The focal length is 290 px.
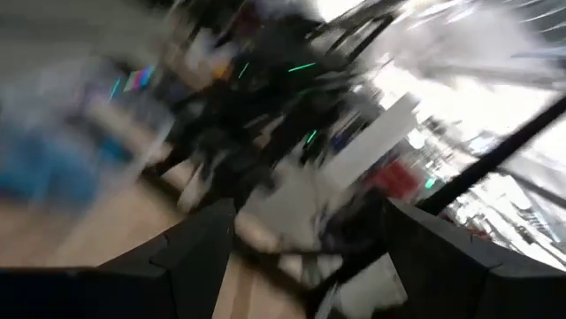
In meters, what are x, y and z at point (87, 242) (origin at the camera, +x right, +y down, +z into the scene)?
(-0.319, 0.129, 0.457)

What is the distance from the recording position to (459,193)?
0.65m

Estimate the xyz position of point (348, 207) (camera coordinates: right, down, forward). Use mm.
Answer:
(522, 373, 2339)

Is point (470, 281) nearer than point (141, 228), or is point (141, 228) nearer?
point (470, 281)

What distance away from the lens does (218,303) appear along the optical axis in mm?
569

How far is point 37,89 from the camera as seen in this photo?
1.375 feet

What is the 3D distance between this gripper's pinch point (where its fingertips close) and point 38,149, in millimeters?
463

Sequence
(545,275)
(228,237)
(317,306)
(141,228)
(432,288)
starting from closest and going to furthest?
(545,275)
(432,288)
(228,237)
(141,228)
(317,306)

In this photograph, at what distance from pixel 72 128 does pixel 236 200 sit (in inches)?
14.89

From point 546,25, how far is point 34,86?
114.45 inches

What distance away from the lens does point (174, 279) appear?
61 millimetres

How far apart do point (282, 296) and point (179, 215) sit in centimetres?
33.7

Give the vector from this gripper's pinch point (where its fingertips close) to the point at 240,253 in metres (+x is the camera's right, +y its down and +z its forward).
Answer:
(-0.123, 0.213, 0.614)

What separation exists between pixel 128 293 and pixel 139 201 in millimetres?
632

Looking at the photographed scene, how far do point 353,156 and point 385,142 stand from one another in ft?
1.99

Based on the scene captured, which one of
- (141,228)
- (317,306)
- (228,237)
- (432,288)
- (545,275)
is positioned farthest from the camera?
(317,306)

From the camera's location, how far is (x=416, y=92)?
491.0 cm

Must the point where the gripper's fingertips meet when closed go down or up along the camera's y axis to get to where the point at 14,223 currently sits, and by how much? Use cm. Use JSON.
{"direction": "down", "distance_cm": 6.8}

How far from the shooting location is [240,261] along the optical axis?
71.7 cm

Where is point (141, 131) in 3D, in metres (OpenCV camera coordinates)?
(-0.312, -0.066, 0.623)

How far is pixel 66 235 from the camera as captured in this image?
1.447 feet

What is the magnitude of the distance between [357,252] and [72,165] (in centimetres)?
62.2

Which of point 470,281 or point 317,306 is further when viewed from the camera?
point 317,306

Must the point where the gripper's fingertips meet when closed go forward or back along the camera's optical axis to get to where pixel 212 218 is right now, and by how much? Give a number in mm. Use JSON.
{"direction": "back", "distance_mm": 24}

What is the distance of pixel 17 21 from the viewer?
2076mm

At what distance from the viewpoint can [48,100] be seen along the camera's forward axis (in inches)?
18.26

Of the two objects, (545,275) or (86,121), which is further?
(86,121)
